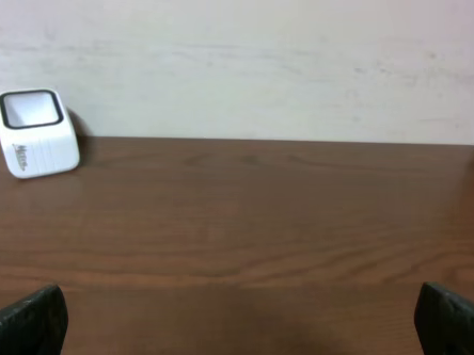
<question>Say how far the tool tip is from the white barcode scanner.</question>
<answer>445 mm</answer>
